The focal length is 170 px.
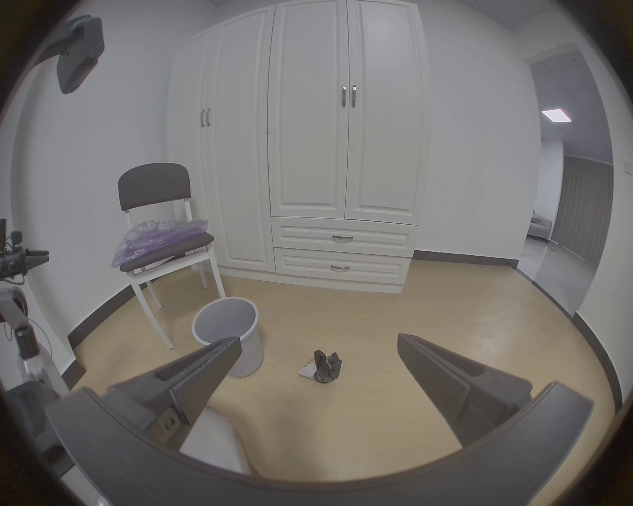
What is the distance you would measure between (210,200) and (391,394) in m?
1.32

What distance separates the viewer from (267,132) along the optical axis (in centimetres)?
72.8

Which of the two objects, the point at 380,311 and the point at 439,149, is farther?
the point at 439,149

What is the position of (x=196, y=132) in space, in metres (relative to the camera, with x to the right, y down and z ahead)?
(-0.717, -0.727, 0.755)

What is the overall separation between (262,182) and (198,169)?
1.515 feet

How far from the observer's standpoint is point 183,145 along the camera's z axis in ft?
2.62

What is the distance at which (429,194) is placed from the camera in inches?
47.58

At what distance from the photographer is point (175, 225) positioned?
2.235ft

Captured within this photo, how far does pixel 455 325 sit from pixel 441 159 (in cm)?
121.4

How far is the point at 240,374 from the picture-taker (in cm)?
51.0

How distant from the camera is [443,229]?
129.1 centimetres

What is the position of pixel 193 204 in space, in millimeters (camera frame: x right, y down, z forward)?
(-814, -326, 962)

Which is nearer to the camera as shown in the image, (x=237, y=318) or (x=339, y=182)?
(x=237, y=318)

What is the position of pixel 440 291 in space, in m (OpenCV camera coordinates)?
(0.849, 0.259, 1.002)

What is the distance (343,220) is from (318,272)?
1.127ft

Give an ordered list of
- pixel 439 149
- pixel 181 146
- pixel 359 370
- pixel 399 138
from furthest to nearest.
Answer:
pixel 439 149 → pixel 181 146 → pixel 399 138 → pixel 359 370

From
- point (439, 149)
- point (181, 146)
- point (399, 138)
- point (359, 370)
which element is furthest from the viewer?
point (439, 149)

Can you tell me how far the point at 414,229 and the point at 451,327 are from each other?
560 mm

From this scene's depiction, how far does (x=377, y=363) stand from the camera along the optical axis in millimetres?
591

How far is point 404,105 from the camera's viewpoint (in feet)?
1.89

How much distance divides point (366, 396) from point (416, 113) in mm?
1183

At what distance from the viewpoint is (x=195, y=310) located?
0.82m

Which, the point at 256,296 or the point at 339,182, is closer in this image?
the point at 339,182
